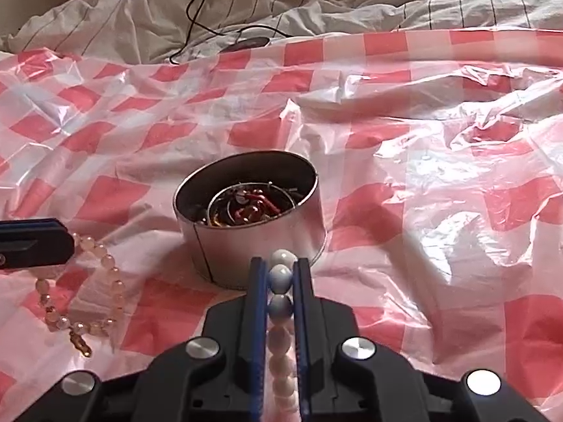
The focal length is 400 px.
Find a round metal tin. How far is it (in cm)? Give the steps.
Pixel: (253, 231)
Opposite edges: (186, 242), (319, 192)
Apparent span = √((319 - 186)² + (242 - 192)²) = 142 px
Physical span ≈ 8.9 cm
Depth = focal length × physical span / apparent span = 400 × 8.9 / 142 = 25.1 cm
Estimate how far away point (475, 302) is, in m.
0.19
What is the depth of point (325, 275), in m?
0.24
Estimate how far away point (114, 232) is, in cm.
30.9
